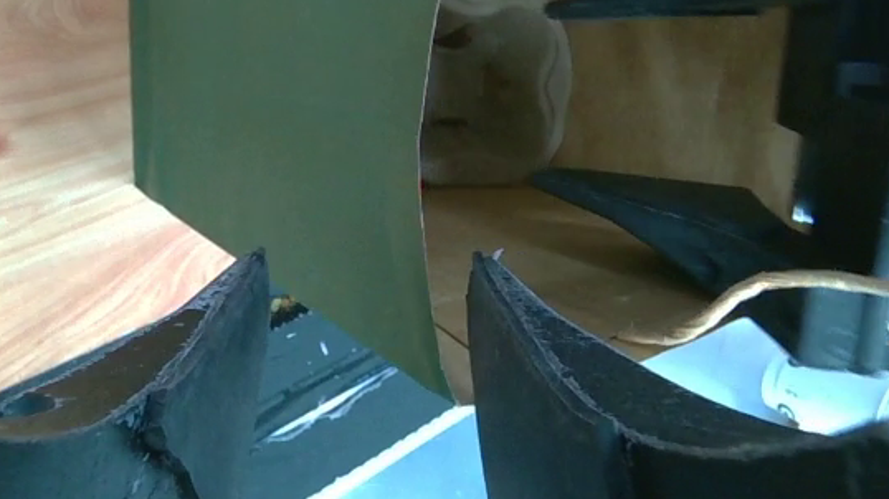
distance from camera to the paper bag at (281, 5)? Tell me briefly.
Answer: 19.4 cm or so.
what's the side-to-side gap from the fingers to the paper bag
Tell me briefly.
Answer: Roughly 2.4 cm left.
